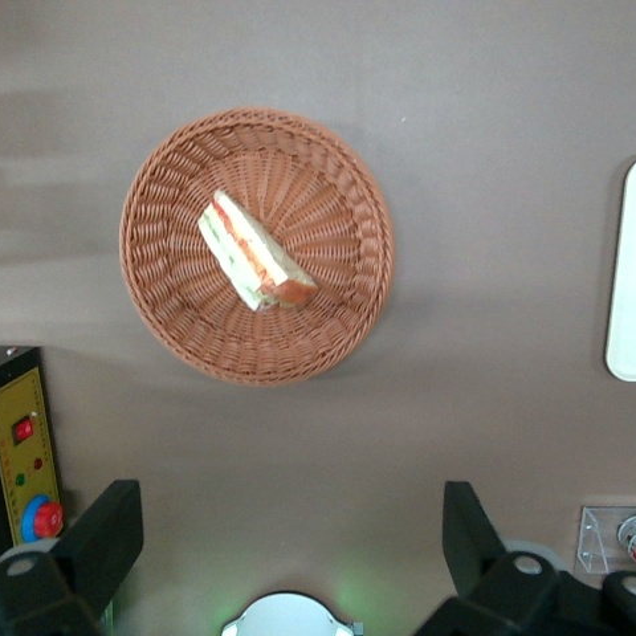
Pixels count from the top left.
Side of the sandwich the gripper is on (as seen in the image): right
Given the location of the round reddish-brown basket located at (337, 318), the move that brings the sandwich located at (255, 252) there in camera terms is 80 mm to the right, 63 mm down and 94 mm forward.
